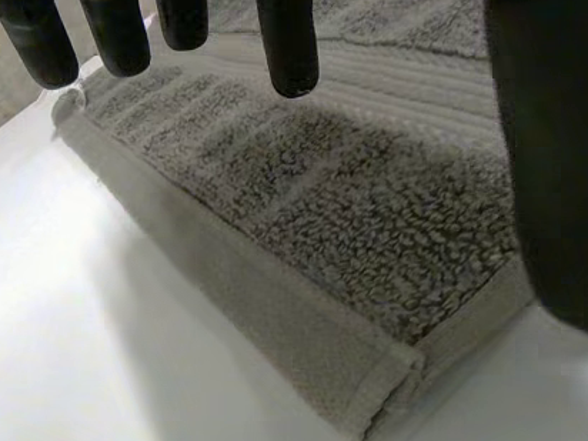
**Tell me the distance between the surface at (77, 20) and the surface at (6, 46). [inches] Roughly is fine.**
3 in.

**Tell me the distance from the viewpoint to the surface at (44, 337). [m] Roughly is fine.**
0.22 m.

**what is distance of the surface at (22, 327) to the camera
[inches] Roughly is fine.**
9 in.

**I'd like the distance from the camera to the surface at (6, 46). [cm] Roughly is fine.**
52 cm.

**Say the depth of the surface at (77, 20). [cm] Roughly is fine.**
54 cm.

